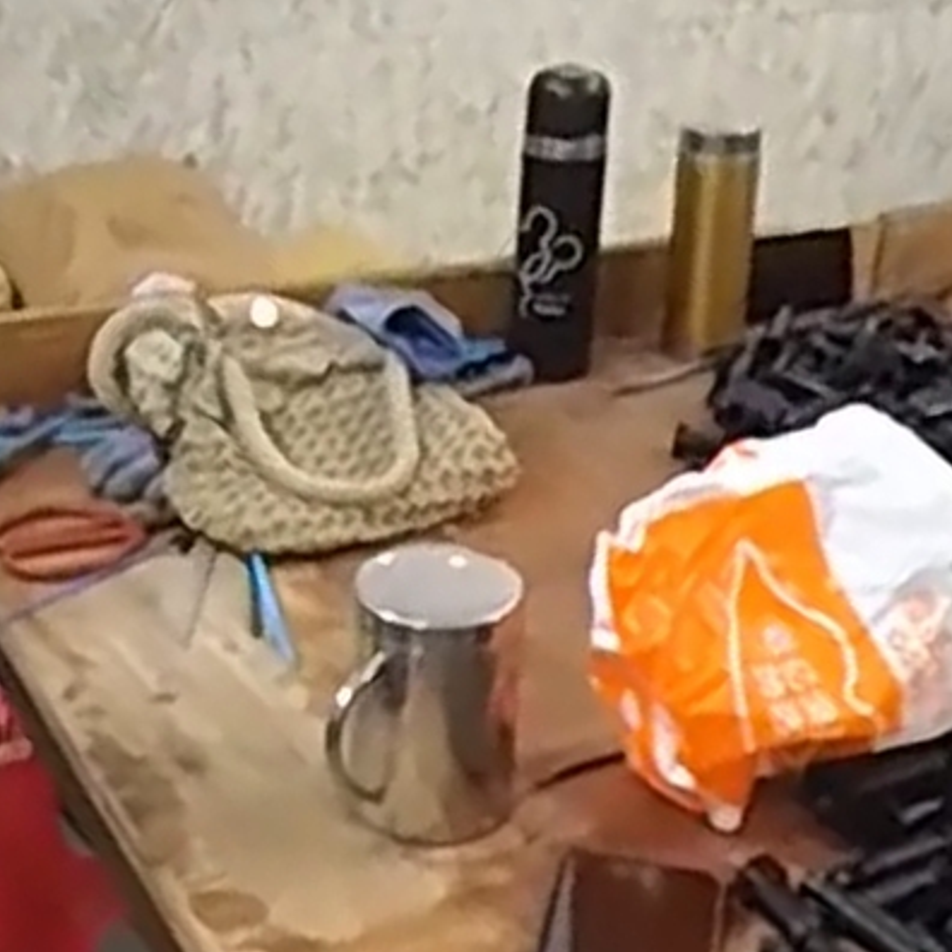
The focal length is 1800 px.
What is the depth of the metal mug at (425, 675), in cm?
84.1
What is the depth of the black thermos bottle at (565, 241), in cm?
137.8
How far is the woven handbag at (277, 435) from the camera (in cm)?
118.8
